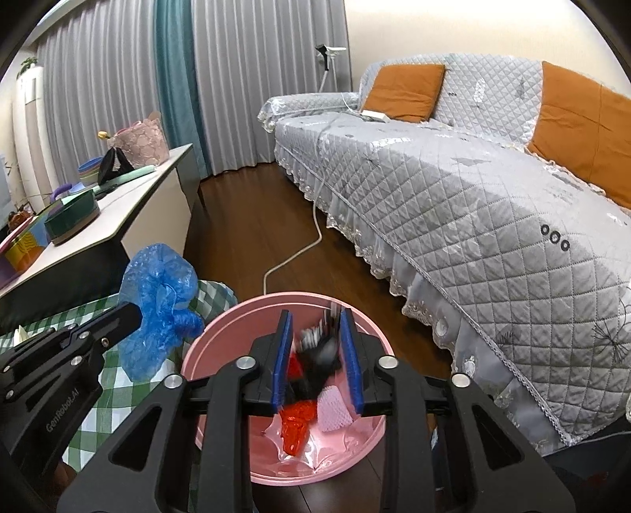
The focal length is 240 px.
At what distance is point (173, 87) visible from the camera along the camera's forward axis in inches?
51.43

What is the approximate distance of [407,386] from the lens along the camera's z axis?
64mm

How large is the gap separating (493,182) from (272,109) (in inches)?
57.87

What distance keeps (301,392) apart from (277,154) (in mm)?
1569

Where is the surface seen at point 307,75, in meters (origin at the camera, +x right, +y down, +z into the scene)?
(-0.070, -1.635, 1.708)

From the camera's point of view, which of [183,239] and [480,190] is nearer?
[480,190]

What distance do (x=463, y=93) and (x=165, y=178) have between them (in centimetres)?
123.6

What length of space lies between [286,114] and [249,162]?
753 mm

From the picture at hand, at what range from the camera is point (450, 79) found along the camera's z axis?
787mm

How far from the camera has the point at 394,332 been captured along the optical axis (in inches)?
23.11

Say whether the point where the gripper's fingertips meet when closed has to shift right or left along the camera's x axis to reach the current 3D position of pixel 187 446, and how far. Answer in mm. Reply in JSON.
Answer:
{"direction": "left", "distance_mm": 40}

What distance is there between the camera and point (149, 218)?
41.4 cm

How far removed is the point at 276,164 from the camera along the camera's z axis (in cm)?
199.8

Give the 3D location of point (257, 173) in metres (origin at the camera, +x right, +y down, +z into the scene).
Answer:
(-0.470, -0.698, 1.844)

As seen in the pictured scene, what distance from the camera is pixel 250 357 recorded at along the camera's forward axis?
79 mm

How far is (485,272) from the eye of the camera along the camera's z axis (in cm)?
30.6

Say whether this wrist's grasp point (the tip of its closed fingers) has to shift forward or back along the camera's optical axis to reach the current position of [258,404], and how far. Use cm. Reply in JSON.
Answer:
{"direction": "back", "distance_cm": 6.6}

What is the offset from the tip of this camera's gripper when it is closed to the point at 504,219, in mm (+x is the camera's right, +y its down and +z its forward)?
(259, -91, 126)

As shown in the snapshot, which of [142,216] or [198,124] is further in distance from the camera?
[198,124]

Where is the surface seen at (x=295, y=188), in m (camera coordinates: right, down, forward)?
(-0.127, -0.448, 1.482)

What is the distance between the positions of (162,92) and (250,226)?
4.983ft

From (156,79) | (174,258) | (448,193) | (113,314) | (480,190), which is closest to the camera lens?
(113,314)

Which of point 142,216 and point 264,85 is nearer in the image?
point 142,216

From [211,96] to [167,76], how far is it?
45.9cm

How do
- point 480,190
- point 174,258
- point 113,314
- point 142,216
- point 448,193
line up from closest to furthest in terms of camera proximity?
point 113,314 → point 174,258 → point 480,190 → point 448,193 → point 142,216

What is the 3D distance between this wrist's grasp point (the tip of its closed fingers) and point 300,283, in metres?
0.651

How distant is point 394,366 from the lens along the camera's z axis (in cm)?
7.4
